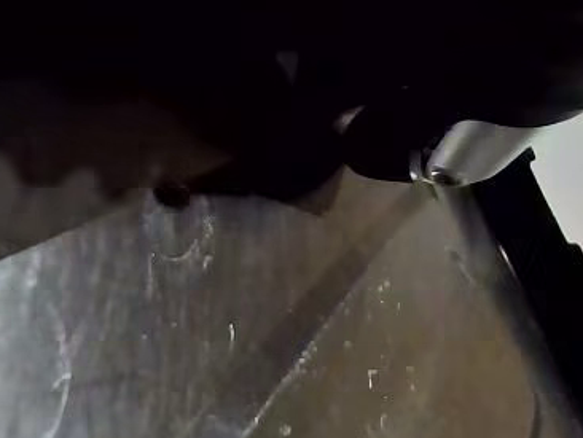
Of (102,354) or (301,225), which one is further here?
(301,225)

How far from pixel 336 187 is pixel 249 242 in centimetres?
3.4

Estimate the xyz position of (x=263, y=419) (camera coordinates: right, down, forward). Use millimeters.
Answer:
(-5, 34, 85)

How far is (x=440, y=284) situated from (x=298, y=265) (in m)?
0.066

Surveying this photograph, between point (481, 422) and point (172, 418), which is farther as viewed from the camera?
point (481, 422)

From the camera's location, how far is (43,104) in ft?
0.204

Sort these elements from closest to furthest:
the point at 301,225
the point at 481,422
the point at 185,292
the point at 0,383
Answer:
the point at 0,383, the point at 185,292, the point at 301,225, the point at 481,422

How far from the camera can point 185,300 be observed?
0.248 feet

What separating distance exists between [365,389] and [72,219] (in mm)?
74

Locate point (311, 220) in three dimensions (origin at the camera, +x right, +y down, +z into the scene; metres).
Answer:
(0.004, 0.000, 0.104)

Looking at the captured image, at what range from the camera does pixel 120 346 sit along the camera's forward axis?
0.218 feet

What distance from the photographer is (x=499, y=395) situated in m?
0.167

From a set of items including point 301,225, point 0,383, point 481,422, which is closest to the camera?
point 0,383

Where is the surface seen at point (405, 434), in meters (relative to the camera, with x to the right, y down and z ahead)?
(0.026, 0.050, 0.121)

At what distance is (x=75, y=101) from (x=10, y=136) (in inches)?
0.42

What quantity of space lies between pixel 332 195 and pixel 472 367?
8.0 centimetres

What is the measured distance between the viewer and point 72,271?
6.3 centimetres

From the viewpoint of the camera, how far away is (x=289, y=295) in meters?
0.094

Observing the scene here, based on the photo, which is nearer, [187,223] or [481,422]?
[187,223]

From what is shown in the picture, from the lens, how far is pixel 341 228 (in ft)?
0.370

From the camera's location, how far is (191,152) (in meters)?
0.080

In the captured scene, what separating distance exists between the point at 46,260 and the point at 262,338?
0.133ft

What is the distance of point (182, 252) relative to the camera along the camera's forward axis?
7.6 cm
